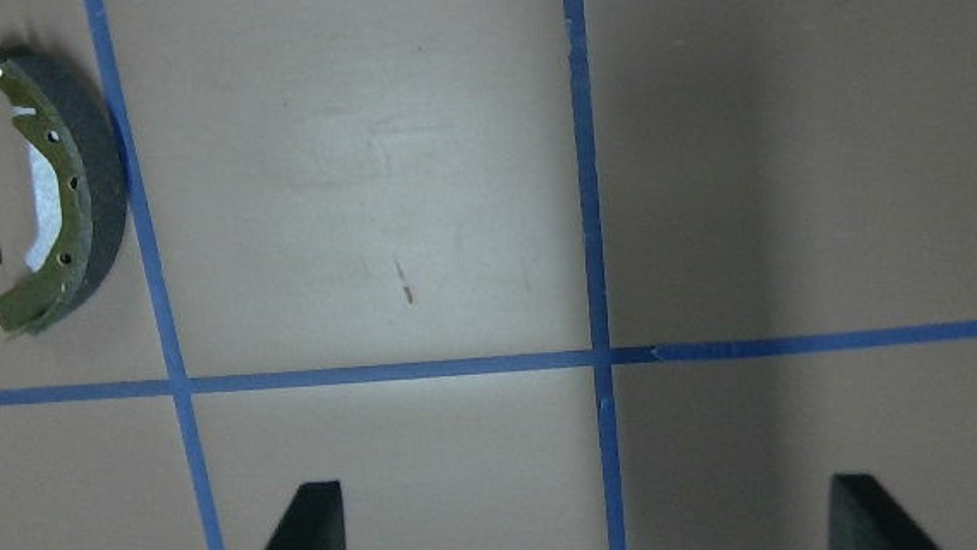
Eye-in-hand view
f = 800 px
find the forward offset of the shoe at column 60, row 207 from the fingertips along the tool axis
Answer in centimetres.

25.5 centimeters ahead.

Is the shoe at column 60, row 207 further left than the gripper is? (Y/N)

Y

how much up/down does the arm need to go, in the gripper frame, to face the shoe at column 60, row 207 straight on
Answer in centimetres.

You need 2.9 centimeters up.

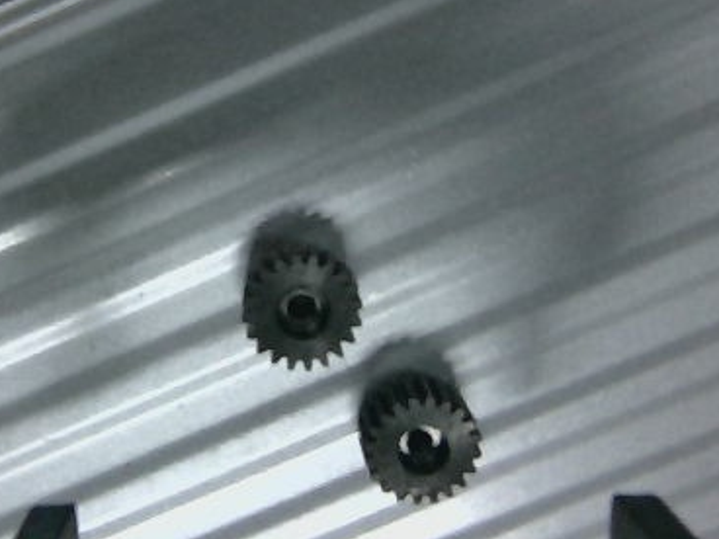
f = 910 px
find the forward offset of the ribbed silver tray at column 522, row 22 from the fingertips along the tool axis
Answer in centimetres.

1.4 centimeters ahead.

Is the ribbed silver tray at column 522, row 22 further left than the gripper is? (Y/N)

N

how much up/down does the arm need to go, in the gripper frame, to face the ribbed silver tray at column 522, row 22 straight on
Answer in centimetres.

You need 8.8 centimeters up.

